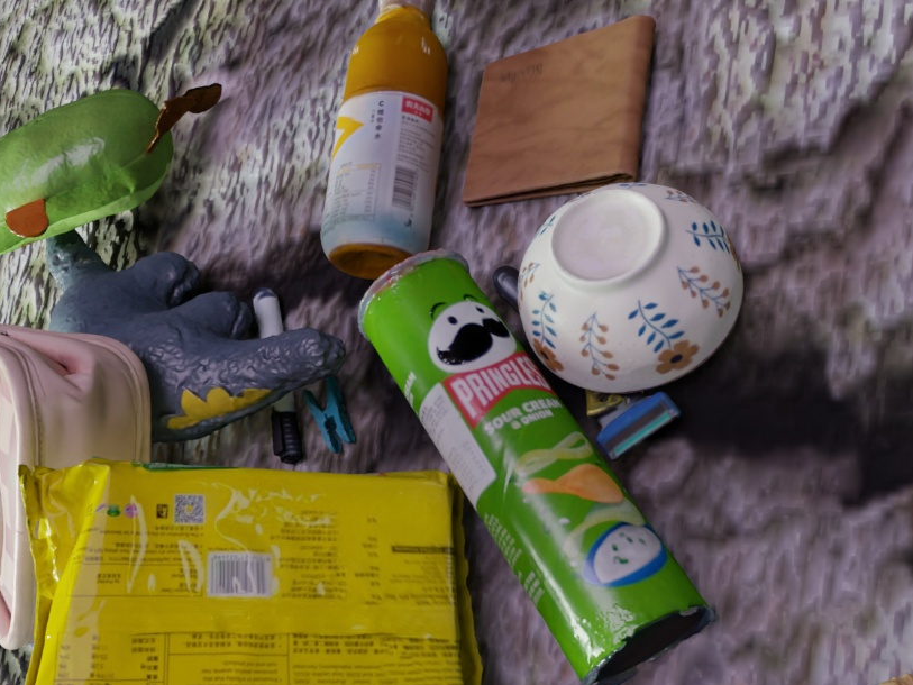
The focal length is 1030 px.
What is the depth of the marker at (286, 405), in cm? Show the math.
Opposite edges: (265, 288), (290, 464)
Physical span across the view ≈ 11.9 cm
Span in pixels = √((290 − 265)² + (464 − 288)²) = 178 px
Distance from the camera = focal length × physical span / span in pixels = 1030 × 11.9 / 178 = 68.9 cm
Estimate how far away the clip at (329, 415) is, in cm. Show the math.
Opposite edges: (308, 386), (342, 453)
Physical span across the view ≈ 4.8 cm
Span in pixels = √((342 − 308)² + (453 − 386)²) = 75 px
Distance from the camera = focal length × physical span / span in pixels = 1030 × 4.8 / 75 = 65.9 cm
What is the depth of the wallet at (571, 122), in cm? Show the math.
Opposite edges: (475, 112), (644, 112)
Physical span across the view ≈ 10.0 cm
Span in pixels = 644 − 475 = 169 px
Distance from the camera = focal length × physical span / span in pixels = 1030 × 10.0 / 169 = 60.9 cm
